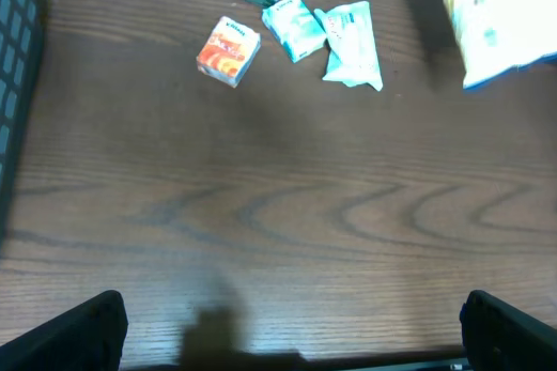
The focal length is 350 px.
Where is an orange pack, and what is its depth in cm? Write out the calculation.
Pixel: (231, 47)
Edges: (214, 76), (244, 26)
Size in pixels = √((244 − 214)² + (76 − 26)²) = 58 px
True size ≈ 7.5 cm
Depth = focal length × true size / size in pixels = 350 × 7.5 / 58 = 45.3 cm
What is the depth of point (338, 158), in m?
0.444
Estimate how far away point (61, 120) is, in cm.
39.1
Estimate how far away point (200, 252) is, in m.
0.390
